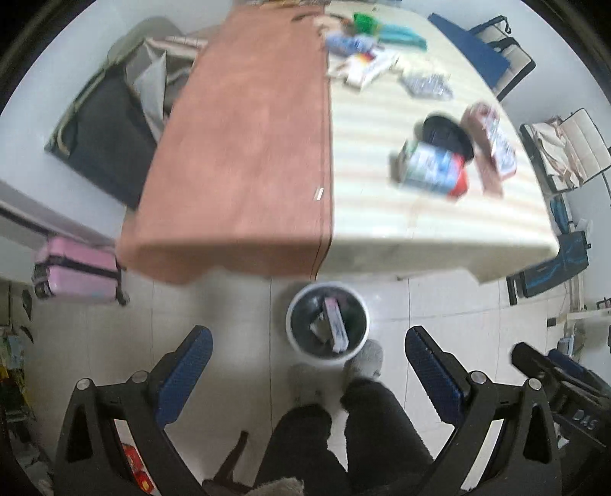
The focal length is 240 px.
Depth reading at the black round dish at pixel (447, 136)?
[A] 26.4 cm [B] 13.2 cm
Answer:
A
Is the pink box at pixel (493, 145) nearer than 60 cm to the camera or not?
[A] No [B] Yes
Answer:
B
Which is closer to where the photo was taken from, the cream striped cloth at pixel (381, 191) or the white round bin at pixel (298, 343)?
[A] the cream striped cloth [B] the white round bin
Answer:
A
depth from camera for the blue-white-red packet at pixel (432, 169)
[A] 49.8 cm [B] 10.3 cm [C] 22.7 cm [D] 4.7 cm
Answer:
C
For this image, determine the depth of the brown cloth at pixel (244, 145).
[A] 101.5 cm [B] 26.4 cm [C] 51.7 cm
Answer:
B
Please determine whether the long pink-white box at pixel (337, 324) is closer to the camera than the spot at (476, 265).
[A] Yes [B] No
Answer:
B
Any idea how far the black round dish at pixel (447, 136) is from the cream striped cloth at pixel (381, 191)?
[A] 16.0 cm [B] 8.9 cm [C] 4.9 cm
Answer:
A
